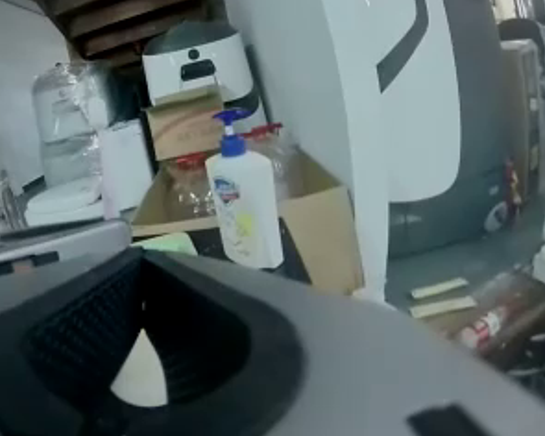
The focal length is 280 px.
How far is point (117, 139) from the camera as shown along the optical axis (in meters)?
0.940

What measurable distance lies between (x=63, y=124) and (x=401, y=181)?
1595mm

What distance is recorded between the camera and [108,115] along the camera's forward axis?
4.098 ft

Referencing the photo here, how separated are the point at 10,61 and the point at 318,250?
349.9 cm

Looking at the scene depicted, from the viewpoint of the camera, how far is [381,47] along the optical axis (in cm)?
83.9

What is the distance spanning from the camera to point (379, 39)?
829 millimetres

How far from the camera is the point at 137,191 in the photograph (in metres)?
1.031

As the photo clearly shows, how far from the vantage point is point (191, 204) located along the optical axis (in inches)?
39.03

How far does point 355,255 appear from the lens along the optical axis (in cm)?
76.4

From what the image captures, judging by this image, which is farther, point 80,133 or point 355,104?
point 80,133

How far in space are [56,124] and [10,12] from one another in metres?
2.500

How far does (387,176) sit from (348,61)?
291 mm

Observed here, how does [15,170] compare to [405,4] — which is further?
[15,170]

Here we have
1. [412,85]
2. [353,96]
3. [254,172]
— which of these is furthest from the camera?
[412,85]

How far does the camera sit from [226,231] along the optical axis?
1.249 feet

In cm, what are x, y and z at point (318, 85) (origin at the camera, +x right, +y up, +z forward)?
(14.2, 34.0, 72.9)

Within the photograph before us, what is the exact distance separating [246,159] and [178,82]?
1.003 m

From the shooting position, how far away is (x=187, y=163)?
1.031 m

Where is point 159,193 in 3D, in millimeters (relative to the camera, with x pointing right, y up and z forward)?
(-403, 77, 980)

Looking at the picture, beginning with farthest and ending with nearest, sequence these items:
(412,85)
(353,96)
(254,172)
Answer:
(412,85) > (353,96) > (254,172)

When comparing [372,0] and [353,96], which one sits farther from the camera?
[372,0]

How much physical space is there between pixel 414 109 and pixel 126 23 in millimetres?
2162

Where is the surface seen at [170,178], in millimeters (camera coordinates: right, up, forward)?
(-401, 147, 1084)
